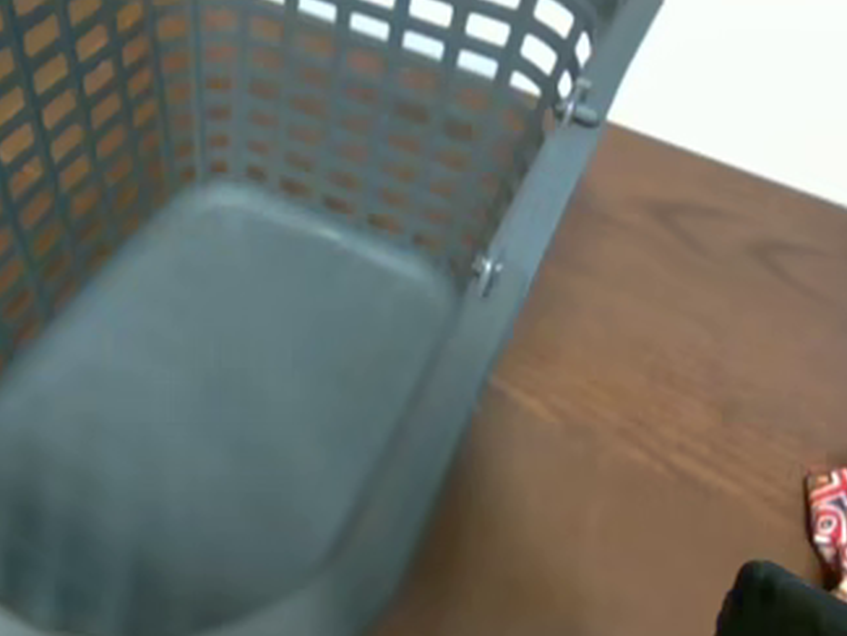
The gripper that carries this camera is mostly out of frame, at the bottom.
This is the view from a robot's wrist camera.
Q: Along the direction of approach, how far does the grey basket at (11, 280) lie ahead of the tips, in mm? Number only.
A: 382
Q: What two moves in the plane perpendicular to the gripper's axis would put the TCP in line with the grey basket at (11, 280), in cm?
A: left by 18, down by 13
